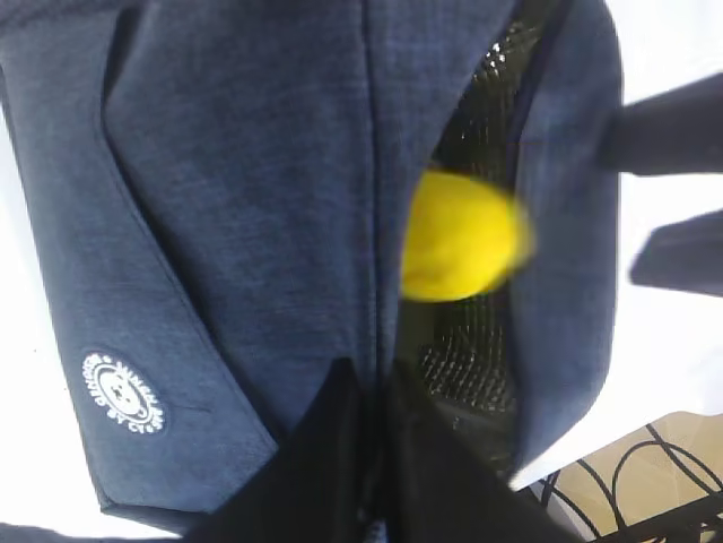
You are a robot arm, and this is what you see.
the surface at (616, 416) camera range - 45.9 cm.
farther from viewpoint the surface at (34, 432) vs the surface at (420, 523) - The surface at (34, 432).
camera-to-surface at (713, 509) distance - 55.5 cm.
the surface at (95, 509) distance from lens - 31.2 cm.
3D dist the surface at (616, 417) to the surface at (420, 523) - 45.5 cm.
depth margin the surface at (616, 417) over the surface at (415, 398) - 36.2 cm.
point-to-point distance the surface at (95, 509)–the surface at (616, 416) - 38.6 cm.
